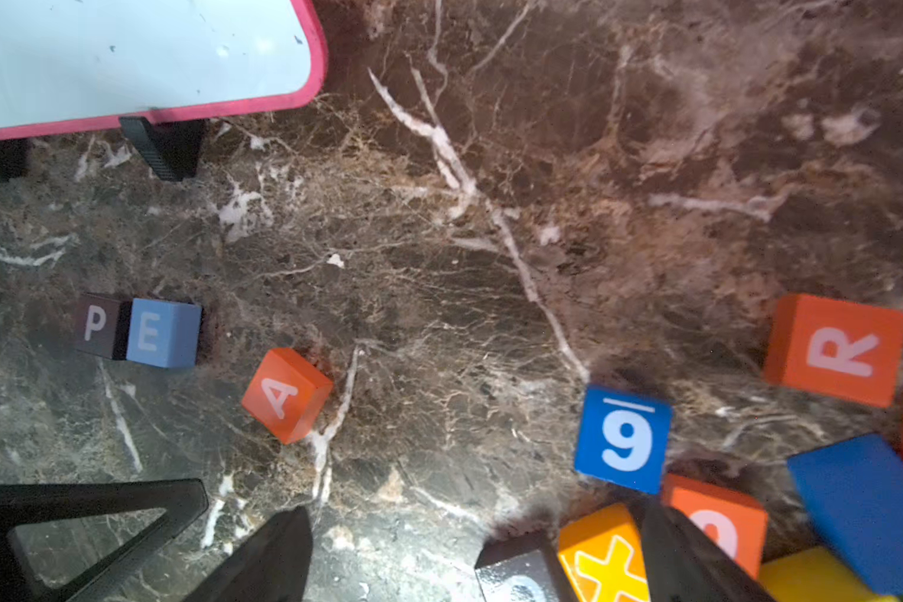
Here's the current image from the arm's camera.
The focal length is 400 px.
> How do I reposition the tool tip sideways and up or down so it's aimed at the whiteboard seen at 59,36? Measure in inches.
Jog 7.0 inches to the left and 4.3 inches up.
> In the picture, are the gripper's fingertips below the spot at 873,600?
No.
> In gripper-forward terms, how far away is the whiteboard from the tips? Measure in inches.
5.4 inches in the pointing direction.
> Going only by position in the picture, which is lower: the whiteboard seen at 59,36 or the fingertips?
In the picture, the fingertips appear lower than the whiteboard seen at 59,36.
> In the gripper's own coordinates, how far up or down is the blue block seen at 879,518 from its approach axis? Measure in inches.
The TCP, moving up or down in the end effector's frame to center on the blue block seen at 879,518, needs to go 0.8 inches down.
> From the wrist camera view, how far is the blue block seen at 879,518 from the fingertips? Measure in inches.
About 5.1 inches.
